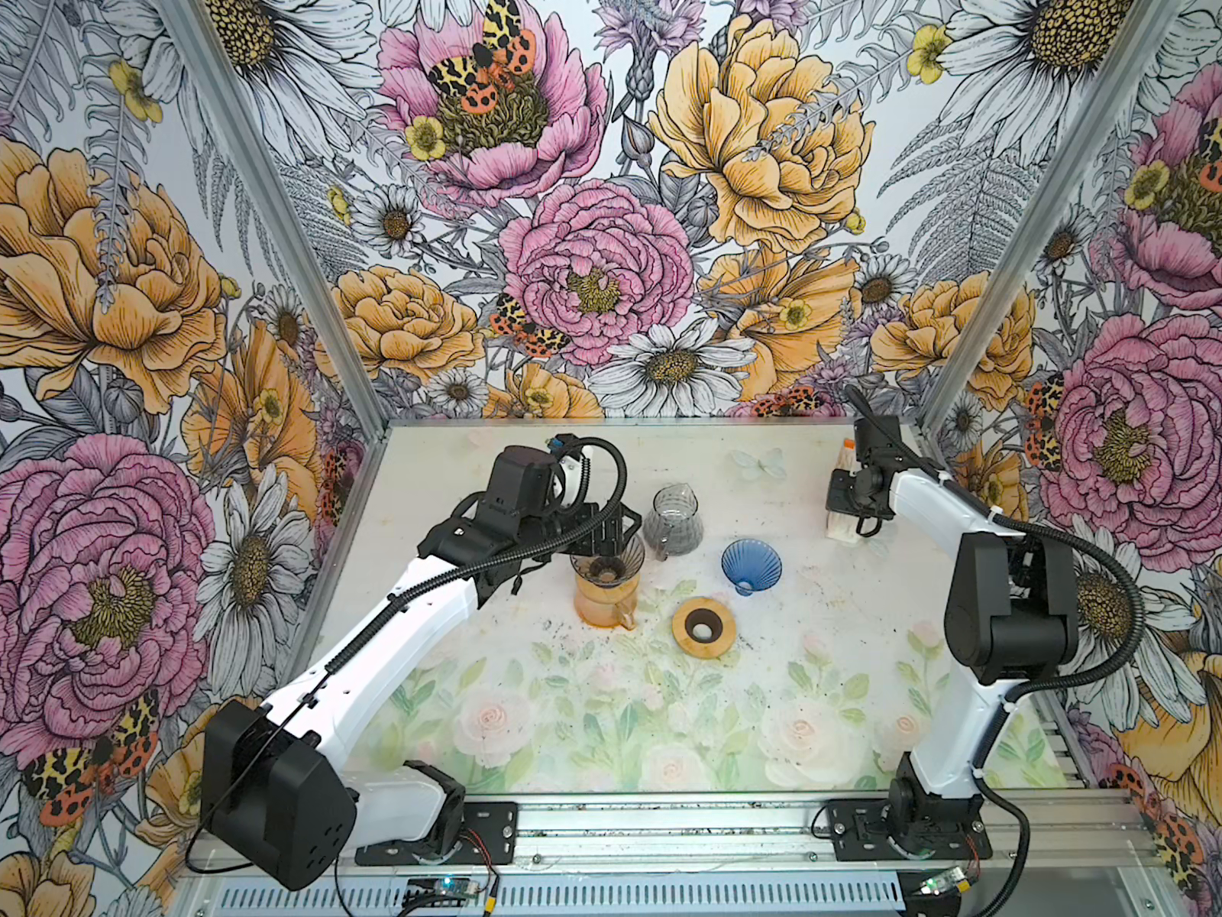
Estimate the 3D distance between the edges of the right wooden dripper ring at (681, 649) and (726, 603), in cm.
10.8
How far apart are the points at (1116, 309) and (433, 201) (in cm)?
101.7
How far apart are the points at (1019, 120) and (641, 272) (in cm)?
59.2
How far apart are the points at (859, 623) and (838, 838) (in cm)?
32.3
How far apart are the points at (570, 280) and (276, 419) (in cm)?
53.6
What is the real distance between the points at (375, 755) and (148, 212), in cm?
74.5
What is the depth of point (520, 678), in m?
0.889
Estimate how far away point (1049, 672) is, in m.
0.539
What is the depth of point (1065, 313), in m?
0.897
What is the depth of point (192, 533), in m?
0.751
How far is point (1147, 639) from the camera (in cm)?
75.4
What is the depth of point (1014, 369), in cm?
101.5
